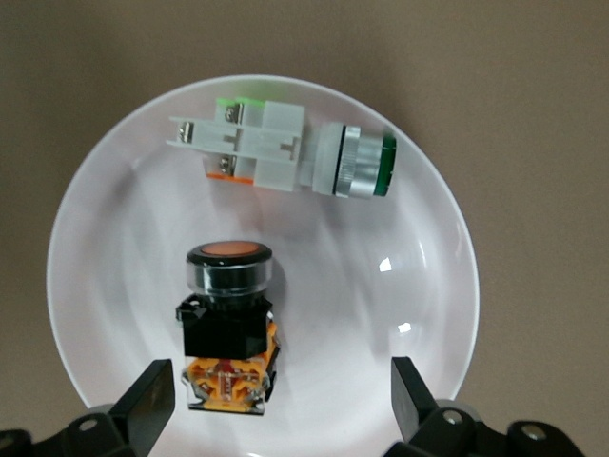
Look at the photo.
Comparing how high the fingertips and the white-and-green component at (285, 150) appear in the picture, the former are lower.
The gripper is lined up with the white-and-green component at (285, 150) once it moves 0.1 inches right and 3.6 inches up.
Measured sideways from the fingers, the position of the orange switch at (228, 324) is 0.8 inches left.
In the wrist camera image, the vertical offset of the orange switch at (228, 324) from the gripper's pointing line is 1.0 inches up.
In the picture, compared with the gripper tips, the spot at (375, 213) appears higher.
